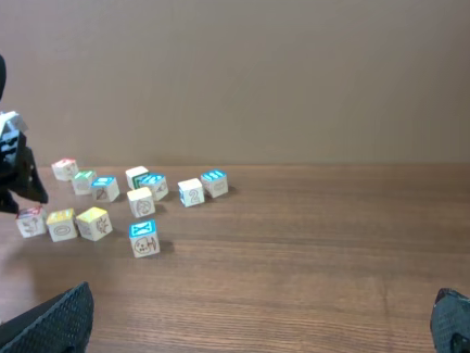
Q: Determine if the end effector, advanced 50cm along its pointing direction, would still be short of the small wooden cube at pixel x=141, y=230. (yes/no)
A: No.
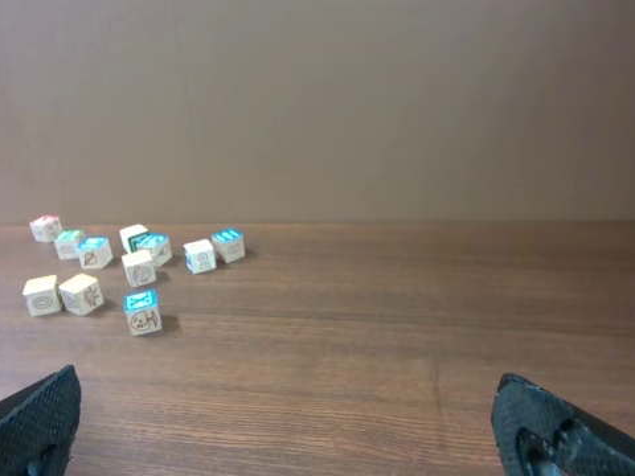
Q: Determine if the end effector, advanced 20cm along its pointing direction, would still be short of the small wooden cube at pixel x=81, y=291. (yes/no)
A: Yes.
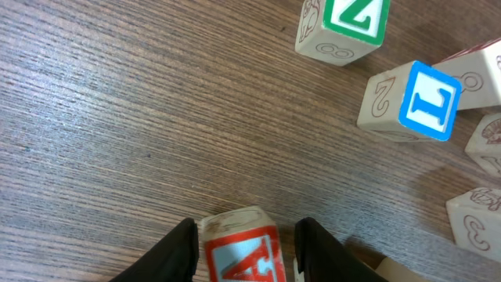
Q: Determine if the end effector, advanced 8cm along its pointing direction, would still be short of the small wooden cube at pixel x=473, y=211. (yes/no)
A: No.
